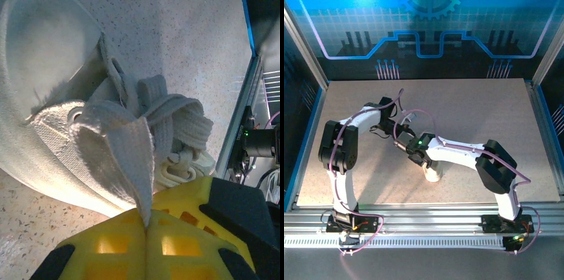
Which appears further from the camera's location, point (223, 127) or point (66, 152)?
point (223, 127)

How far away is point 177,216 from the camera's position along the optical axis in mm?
117

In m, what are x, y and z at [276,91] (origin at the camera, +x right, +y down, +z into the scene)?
(0.435, -0.153, 0.710)

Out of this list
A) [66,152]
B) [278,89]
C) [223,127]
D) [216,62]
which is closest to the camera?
[66,152]

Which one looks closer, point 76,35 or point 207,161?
point 76,35

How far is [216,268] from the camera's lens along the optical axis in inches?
2.12

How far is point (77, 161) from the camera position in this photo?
125 millimetres

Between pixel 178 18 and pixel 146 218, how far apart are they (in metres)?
0.29

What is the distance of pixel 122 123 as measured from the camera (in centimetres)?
10.5

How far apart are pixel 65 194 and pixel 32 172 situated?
26mm

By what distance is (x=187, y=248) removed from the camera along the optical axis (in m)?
0.07

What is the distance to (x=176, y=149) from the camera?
0.447 feet

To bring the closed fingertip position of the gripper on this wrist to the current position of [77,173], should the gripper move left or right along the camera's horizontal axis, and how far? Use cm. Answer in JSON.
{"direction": "left", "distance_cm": 3.7}

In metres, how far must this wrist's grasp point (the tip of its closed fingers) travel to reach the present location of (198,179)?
0.05

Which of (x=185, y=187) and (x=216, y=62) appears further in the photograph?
(x=216, y=62)

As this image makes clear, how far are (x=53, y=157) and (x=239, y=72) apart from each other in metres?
0.51

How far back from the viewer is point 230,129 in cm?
46.8

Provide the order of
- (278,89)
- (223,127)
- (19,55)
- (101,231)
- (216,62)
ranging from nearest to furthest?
(101,231) < (19,55) < (216,62) < (223,127) < (278,89)

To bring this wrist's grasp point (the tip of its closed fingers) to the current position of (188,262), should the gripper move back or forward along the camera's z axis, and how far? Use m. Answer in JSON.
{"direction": "back", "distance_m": 0.036}

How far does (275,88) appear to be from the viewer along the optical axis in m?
0.70

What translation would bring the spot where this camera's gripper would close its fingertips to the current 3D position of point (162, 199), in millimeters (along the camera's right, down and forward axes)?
(10, -1, 34)

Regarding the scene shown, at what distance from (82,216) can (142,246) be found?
130mm

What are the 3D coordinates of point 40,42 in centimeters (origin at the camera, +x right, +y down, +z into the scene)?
(-4.4, -4.3, 10.0)

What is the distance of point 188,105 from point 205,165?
4.0 cm

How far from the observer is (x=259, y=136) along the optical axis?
0.47 m

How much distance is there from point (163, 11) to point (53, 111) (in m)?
0.22

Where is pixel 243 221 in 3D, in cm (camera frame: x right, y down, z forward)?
(4.6, 3.6, 10.0)
